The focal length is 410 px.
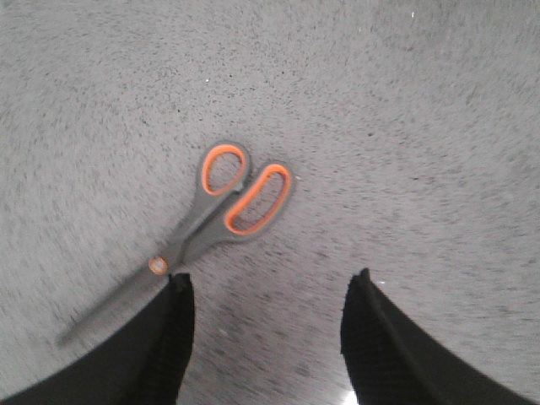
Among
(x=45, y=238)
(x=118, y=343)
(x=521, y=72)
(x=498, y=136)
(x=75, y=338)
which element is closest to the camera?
(x=118, y=343)

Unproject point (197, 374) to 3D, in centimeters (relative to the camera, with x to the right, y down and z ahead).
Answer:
(-4.8, 12.4, 27.5)

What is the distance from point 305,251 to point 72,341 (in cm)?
17.0

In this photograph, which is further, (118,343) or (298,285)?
(298,285)

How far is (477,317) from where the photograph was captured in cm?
29.1

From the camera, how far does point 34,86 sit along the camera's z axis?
0.36 meters

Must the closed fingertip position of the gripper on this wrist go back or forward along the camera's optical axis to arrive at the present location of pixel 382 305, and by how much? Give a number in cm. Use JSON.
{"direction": "back", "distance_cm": 2.1}

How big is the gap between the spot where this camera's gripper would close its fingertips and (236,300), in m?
0.18

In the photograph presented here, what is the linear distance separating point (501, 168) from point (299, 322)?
203 millimetres

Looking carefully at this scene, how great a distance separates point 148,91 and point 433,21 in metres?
0.27

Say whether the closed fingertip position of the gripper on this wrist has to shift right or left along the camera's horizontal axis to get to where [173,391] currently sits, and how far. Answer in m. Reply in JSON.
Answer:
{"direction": "left", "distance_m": 0.021}

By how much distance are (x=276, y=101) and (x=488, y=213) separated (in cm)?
19.1

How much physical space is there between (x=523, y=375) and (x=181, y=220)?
0.26m

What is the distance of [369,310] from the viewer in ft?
0.30

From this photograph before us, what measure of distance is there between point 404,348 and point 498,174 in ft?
0.99

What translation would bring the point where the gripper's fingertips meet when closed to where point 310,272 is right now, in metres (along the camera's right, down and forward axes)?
(0.029, 0.030, 0.185)

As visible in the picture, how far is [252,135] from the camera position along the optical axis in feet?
1.13

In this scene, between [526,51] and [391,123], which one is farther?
[526,51]

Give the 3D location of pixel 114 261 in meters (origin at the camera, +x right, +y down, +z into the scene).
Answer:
(-0.113, 0.055, 0.302)

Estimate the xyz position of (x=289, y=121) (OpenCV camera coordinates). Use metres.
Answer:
(0.016, -0.055, 0.352)

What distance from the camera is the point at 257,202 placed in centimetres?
32.2

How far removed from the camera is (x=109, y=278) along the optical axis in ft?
0.98

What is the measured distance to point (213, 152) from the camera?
330 millimetres

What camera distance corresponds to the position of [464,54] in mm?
382

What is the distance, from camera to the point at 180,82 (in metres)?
0.36

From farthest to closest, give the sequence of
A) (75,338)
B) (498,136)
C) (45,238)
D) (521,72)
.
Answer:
(521,72) > (498,136) > (45,238) > (75,338)
